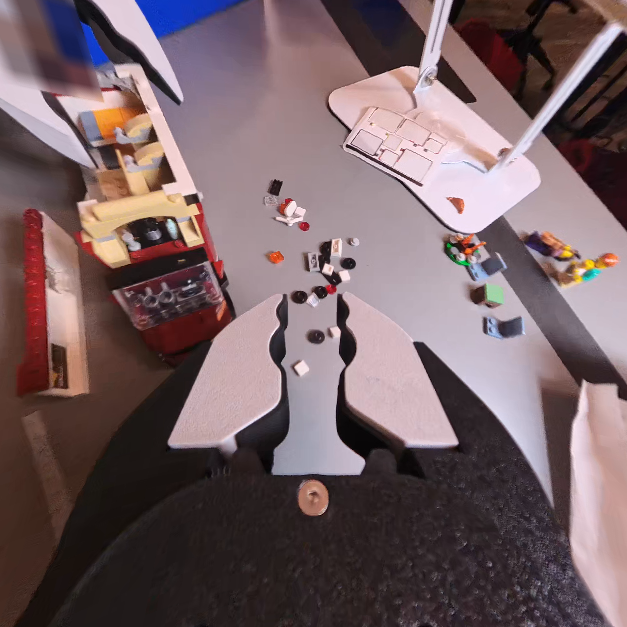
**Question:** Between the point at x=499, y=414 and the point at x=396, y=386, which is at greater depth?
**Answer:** the point at x=499, y=414

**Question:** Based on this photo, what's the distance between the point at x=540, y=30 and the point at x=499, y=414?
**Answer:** 362.0 cm

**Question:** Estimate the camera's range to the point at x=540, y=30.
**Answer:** 220.3 cm

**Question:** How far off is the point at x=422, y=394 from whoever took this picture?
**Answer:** 7.5 cm

